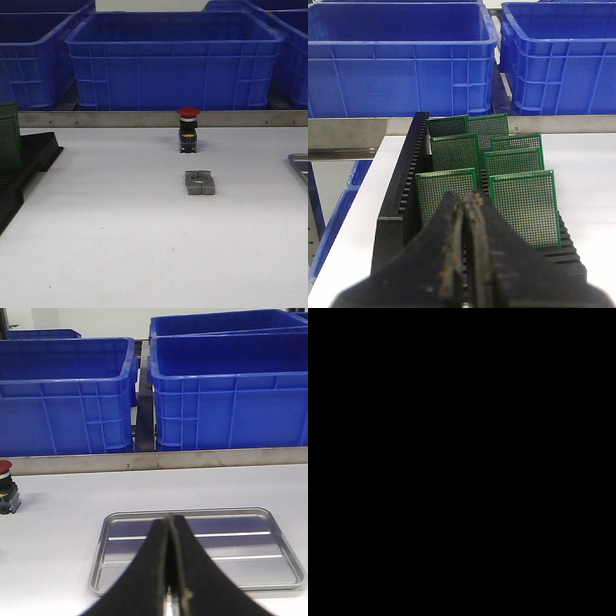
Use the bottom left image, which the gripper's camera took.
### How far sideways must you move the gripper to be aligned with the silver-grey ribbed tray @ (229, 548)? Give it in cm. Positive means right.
7.9

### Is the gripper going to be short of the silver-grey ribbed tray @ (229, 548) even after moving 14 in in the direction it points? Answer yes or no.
no

